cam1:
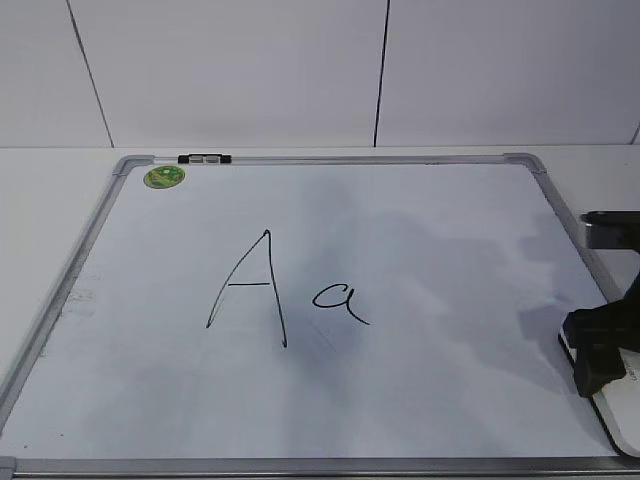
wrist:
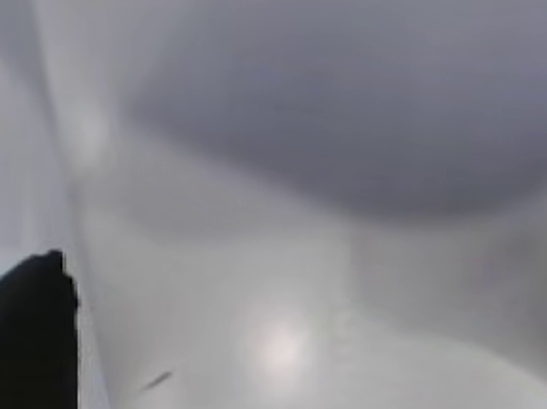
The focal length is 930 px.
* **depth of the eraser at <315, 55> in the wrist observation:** 134 mm
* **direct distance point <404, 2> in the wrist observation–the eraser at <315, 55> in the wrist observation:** 15 mm
